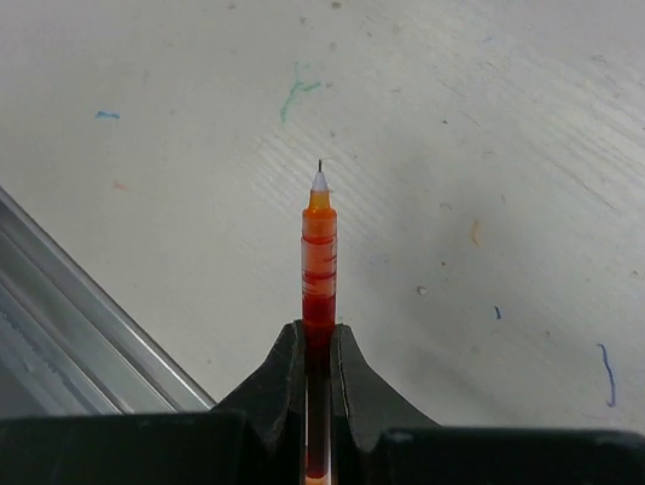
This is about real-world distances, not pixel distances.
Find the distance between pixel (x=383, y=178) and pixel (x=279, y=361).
The Euclidean distance from pixel (x=383, y=178) to pixel (x=279, y=361) measures 10.8 cm.

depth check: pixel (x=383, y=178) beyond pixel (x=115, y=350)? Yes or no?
no

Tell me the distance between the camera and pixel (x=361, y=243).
Relative to the camera, pixel (x=361, y=243) sits at a depth of 20.3 cm.

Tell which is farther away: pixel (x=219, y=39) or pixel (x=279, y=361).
Checking pixel (x=219, y=39) against pixel (x=279, y=361), the farther from the camera turns out to be pixel (x=219, y=39).

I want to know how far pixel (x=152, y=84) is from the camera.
Along the camera's viewing axis, pixel (x=152, y=84) is 23.6 cm out.

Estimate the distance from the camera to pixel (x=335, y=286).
From the viewpoint of this photo, pixel (x=335, y=286) is 13.6 cm away.

